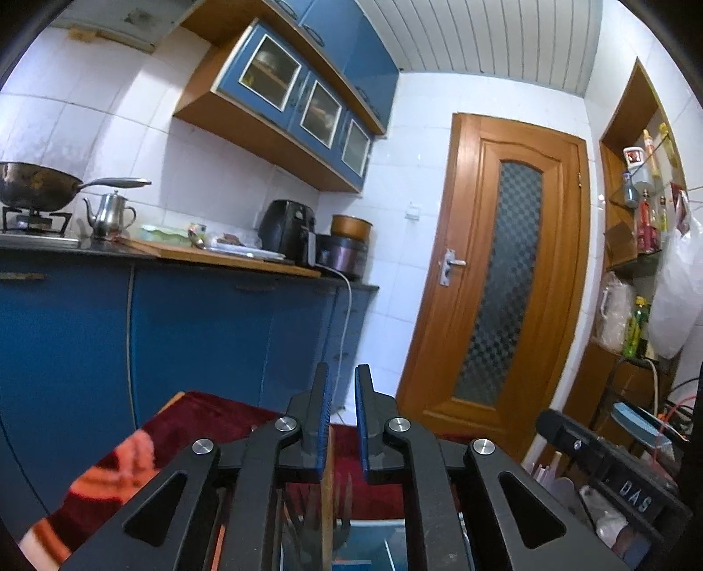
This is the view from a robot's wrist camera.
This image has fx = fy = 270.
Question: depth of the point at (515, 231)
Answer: 112.7 cm

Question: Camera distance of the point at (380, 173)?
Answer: 149.3 cm

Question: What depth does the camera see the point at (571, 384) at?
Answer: 93.9 cm

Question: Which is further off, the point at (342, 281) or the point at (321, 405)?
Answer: The point at (342, 281)

